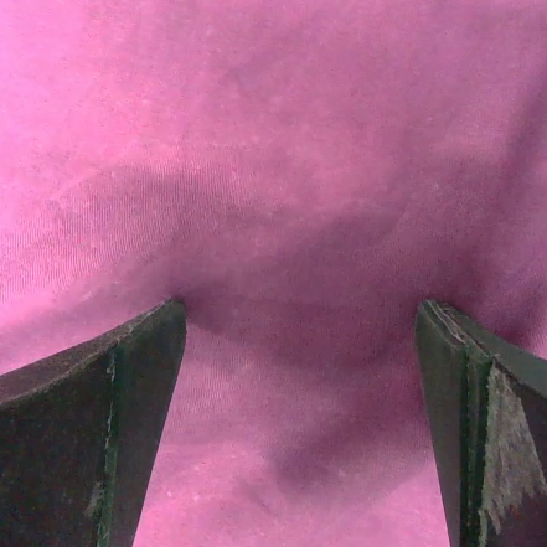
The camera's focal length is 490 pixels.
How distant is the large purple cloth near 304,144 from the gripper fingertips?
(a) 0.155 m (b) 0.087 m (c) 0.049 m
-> (c)
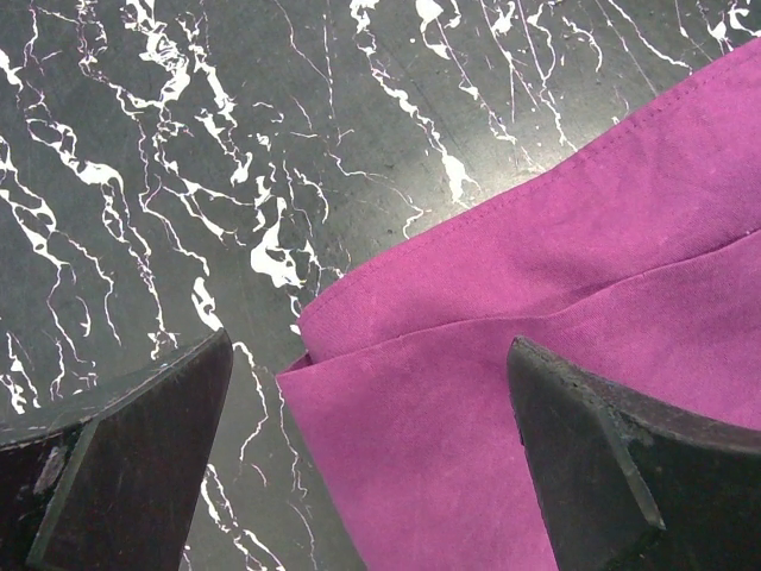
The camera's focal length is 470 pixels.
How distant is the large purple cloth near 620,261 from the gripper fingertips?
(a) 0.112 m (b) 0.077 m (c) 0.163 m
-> (a)
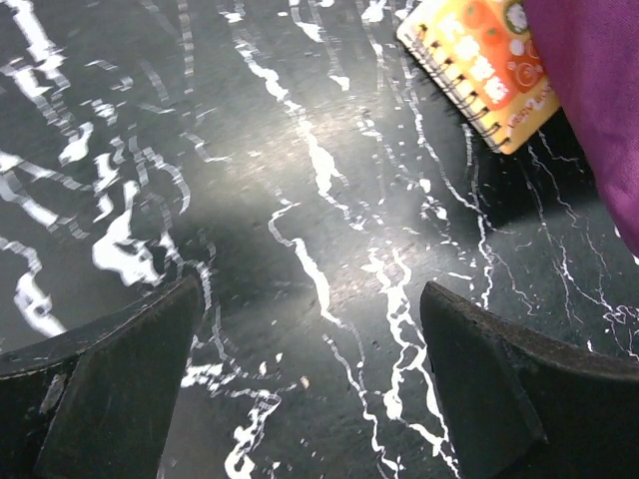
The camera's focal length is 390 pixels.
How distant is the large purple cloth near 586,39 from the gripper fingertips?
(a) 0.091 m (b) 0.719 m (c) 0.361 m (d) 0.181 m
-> (d)
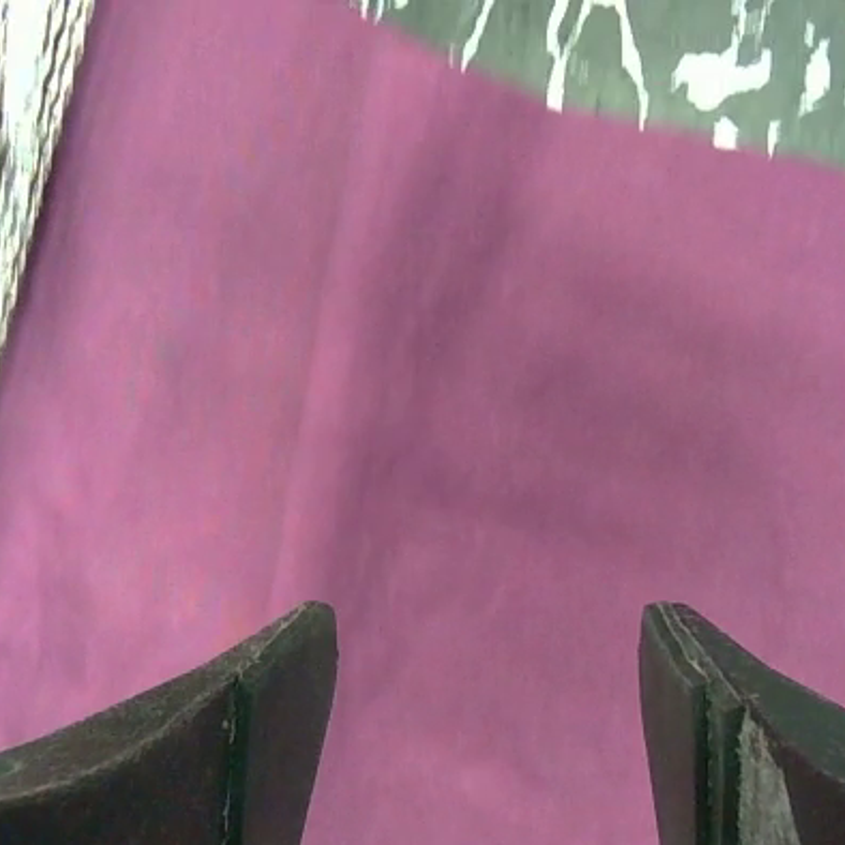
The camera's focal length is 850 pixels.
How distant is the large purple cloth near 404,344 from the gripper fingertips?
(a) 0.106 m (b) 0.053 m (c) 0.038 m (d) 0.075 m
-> (a)
